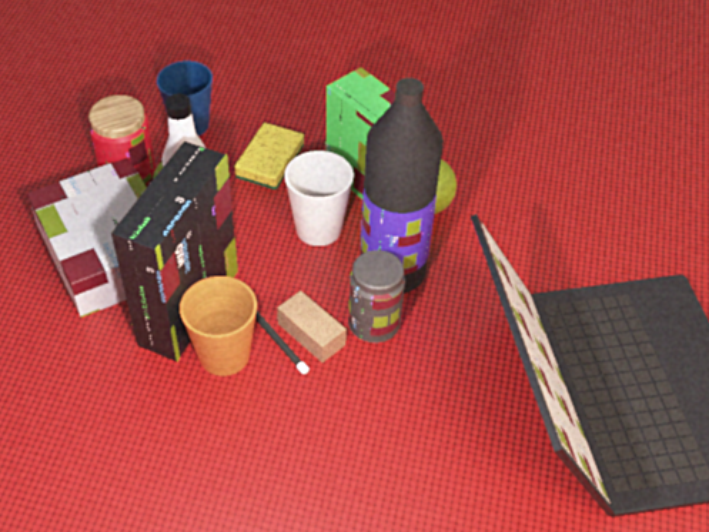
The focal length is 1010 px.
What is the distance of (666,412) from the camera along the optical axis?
1.208 m

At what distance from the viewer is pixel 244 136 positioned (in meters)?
1.508

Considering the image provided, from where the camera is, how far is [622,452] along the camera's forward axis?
117.1cm

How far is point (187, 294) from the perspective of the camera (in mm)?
1187

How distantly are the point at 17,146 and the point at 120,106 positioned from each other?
8.53 inches

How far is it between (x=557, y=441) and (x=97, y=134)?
74.5cm

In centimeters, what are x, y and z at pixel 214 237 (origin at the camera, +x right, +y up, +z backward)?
(-17.0, 3.5, -122.3)

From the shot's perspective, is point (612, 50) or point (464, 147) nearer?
point (464, 147)

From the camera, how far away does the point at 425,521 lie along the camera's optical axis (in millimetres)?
1121

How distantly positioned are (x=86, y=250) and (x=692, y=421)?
76.0cm

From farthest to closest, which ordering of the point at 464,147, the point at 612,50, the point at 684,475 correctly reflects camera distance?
1. the point at 612,50
2. the point at 464,147
3. the point at 684,475

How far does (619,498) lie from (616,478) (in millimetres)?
24

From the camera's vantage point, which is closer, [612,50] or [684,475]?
[684,475]

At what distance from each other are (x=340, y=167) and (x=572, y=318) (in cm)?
35.5

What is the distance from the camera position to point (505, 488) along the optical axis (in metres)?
1.150

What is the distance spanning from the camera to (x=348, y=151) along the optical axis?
139.3 cm

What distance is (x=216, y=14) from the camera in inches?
66.78

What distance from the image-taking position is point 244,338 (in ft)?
3.874

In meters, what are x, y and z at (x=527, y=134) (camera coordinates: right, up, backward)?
(0.254, 0.194, -1.524)

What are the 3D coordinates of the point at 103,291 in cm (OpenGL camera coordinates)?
(-32.0, -3.3, -127.0)

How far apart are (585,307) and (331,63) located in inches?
23.25

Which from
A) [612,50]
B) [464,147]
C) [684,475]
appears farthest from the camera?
[612,50]
